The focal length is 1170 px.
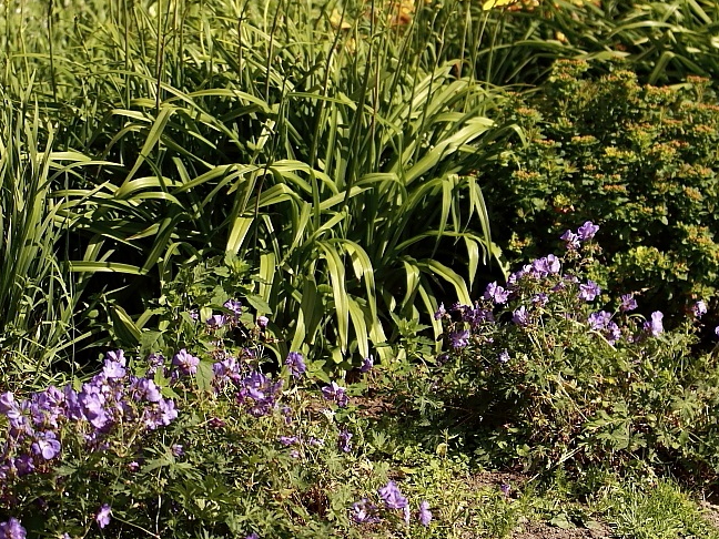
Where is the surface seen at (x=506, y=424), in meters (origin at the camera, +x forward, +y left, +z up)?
(3.58, -0.45, -0.47)

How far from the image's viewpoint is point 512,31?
5.40m

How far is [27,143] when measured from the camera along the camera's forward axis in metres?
3.76

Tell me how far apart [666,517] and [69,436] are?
5.59 ft

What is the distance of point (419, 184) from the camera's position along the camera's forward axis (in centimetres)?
429

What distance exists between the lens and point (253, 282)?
12.4ft

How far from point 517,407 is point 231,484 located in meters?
1.09

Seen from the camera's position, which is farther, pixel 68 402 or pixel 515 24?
pixel 515 24

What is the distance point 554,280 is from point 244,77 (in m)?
1.38

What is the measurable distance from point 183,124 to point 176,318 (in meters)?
0.92

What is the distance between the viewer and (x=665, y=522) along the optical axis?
130 inches

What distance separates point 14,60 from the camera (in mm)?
4481

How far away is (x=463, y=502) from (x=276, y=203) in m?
1.32

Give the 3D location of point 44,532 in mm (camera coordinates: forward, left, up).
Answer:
(2703, 721, -604)

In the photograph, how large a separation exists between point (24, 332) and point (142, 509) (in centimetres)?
95

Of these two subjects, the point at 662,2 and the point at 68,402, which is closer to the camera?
the point at 68,402

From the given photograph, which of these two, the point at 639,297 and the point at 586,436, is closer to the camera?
the point at 586,436

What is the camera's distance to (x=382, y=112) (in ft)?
14.2

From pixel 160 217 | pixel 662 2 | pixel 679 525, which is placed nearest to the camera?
pixel 679 525

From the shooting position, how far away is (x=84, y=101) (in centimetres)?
415

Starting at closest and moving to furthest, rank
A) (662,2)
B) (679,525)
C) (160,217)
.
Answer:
(679,525) → (160,217) → (662,2)

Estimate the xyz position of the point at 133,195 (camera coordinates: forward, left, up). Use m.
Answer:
(3.90, 0.75, 0.25)

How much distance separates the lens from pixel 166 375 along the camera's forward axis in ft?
10.4
